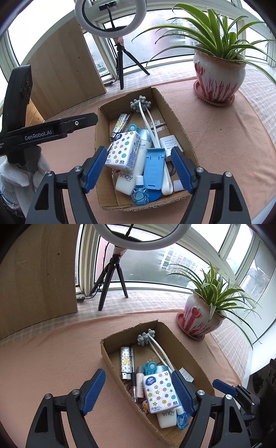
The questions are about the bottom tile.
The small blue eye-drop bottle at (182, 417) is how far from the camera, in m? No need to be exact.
Looks like 0.17 m.
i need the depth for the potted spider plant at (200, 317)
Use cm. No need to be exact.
That's 28 cm.
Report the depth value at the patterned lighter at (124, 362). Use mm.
It's 231 mm away.
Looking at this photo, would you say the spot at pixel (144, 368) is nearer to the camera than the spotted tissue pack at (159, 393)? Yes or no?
No.
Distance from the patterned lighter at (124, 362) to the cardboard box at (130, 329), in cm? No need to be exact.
It comes to 7 cm.
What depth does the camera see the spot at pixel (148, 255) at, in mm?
380 mm.
